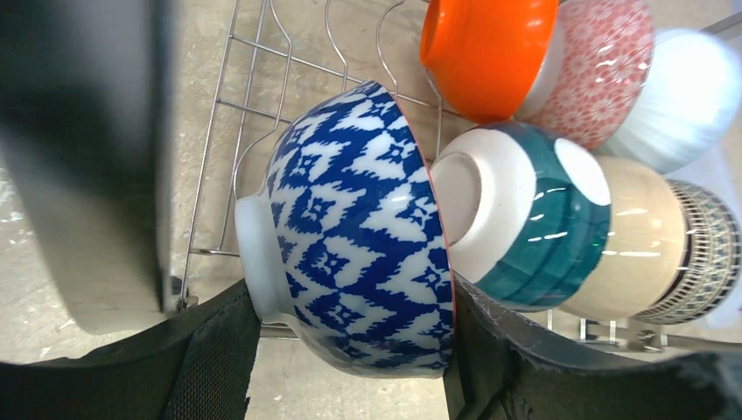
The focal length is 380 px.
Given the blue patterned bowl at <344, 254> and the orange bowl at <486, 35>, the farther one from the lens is the orange bowl.
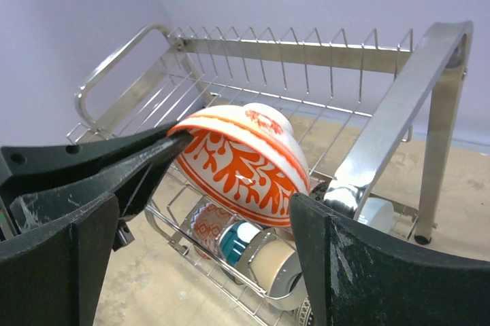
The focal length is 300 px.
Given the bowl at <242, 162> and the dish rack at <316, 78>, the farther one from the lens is the dish rack.
